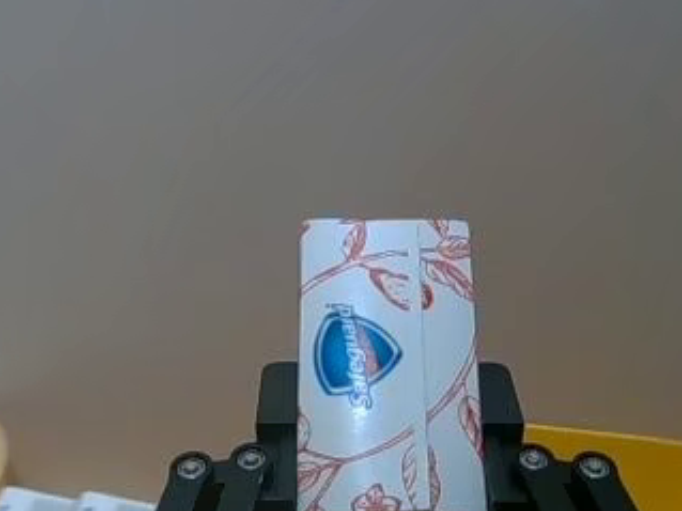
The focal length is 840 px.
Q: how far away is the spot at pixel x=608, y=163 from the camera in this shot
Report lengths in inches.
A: 13.6 inches
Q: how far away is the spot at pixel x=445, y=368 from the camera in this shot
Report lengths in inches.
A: 6.1 inches
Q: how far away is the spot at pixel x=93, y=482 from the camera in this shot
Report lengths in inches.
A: 19.3 inches
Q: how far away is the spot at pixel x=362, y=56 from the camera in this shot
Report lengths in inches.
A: 13.1 inches
